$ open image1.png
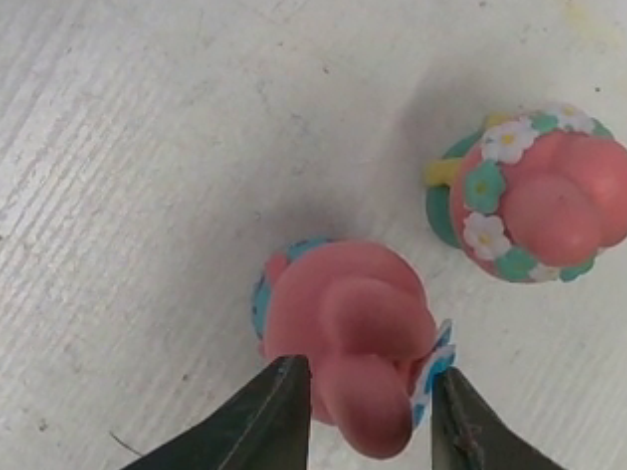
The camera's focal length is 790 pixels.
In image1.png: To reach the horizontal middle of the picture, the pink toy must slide left.
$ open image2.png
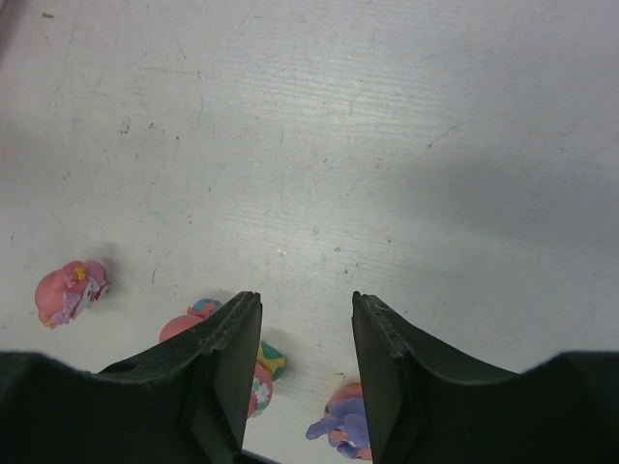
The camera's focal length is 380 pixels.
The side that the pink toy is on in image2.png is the left.
